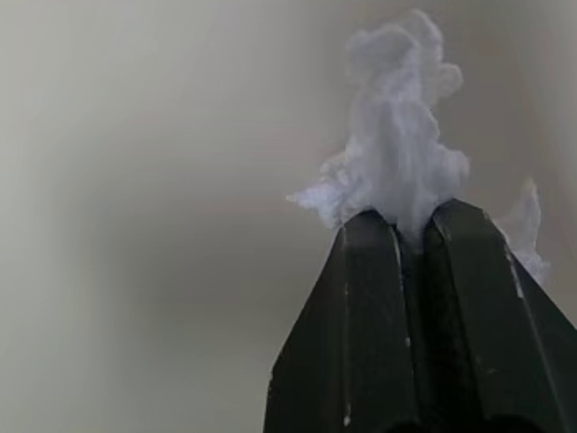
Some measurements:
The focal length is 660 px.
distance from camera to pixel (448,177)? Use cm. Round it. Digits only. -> 9
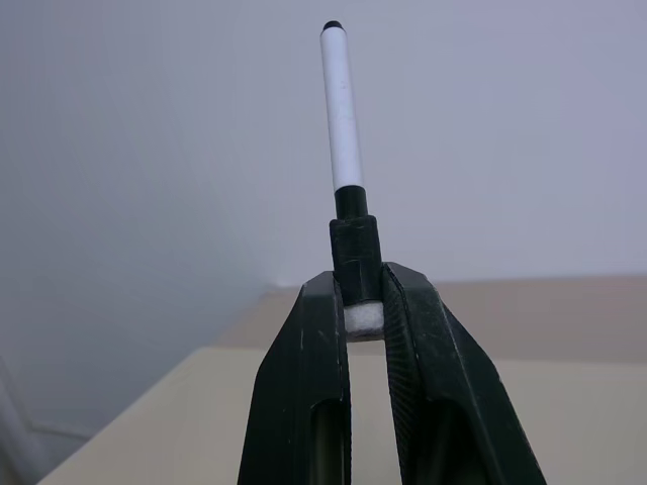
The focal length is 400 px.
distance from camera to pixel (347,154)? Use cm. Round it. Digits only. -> 11
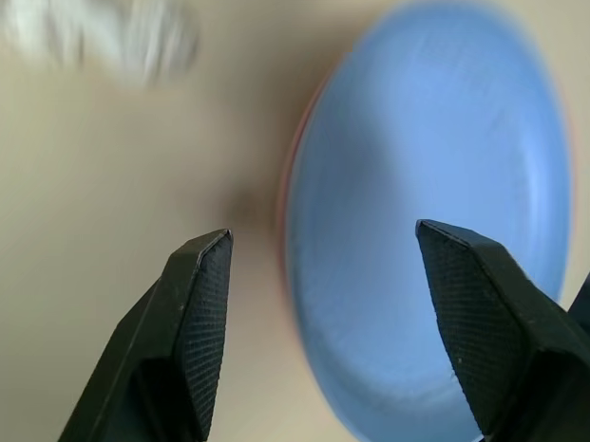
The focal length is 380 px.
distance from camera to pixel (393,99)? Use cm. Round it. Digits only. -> 17
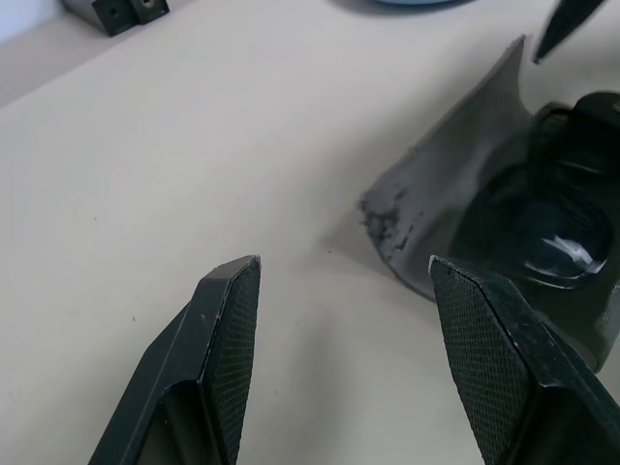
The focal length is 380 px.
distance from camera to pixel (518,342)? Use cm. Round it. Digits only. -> 6
